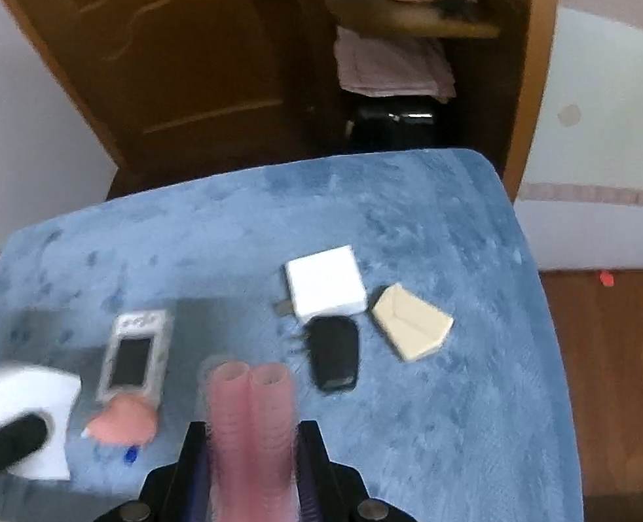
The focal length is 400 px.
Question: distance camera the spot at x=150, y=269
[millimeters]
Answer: Roughly 390 mm.

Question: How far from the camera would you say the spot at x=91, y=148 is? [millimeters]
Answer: Roughly 1298 mm.

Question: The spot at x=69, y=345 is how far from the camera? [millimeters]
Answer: Roughly 352 mm.

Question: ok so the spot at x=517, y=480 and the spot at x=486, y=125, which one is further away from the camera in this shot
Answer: The spot at x=486, y=125.

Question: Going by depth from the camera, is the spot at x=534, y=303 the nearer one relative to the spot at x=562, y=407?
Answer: No.

